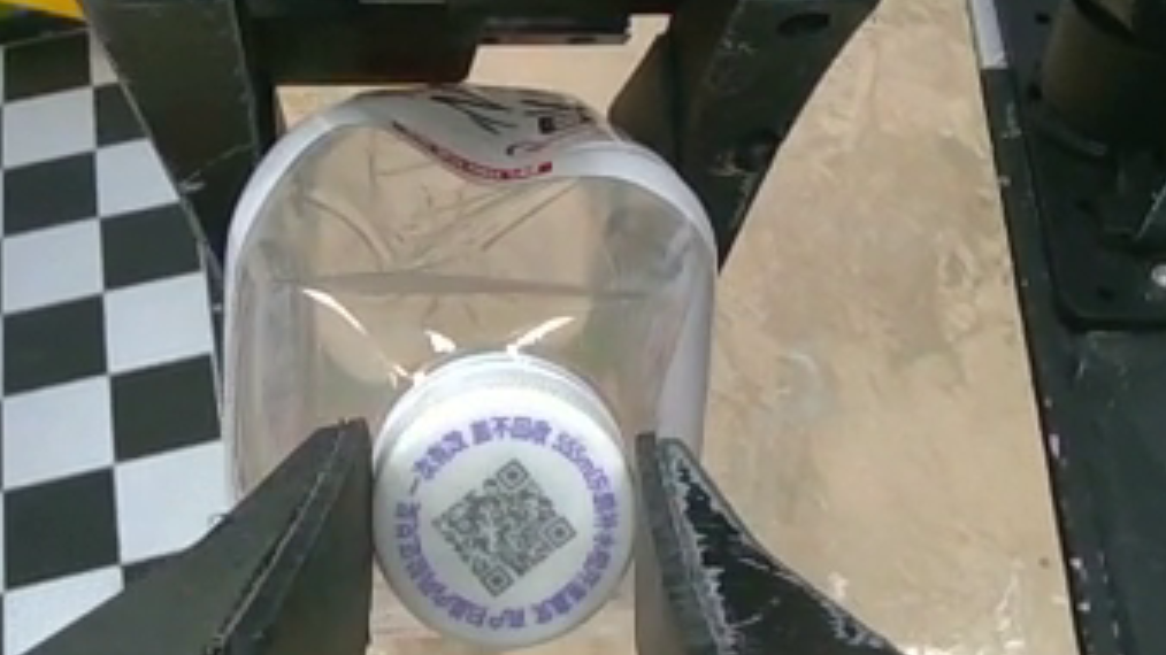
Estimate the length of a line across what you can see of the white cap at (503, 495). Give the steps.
Physical span ≈ 3.2 cm
Endpoints: (503, 353), (503, 646)
Span in the image = 646 - 353 = 293 px
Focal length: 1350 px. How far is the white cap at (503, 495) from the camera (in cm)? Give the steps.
Distance = focal length × physical span / span in the image = 1350 × 3.2 / 293 = 14.7 cm
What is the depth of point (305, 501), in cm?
12.1
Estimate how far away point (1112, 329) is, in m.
0.468
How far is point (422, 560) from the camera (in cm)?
14.3
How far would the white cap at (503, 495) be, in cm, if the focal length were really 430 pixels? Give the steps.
Distance = focal length × physical span / span in the image = 430 × 3.2 / 293 = 4.7 cm
